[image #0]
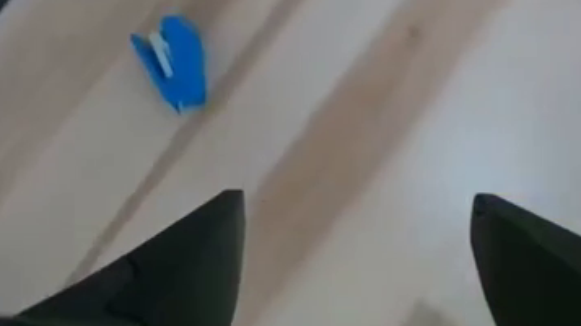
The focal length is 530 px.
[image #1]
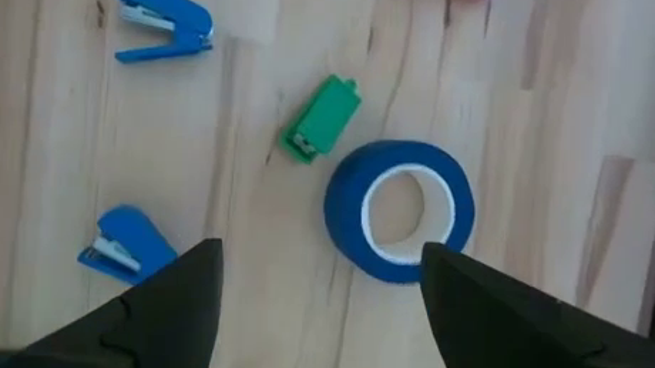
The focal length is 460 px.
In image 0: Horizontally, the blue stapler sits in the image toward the left.
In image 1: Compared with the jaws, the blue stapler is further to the left in the image.
